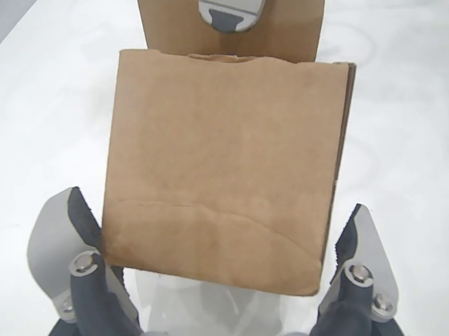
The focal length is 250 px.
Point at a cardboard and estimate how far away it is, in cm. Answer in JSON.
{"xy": [225, 151], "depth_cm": 9.4}
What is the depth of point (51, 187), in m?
0.186
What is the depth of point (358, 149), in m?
0.196
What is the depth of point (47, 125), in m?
0.209
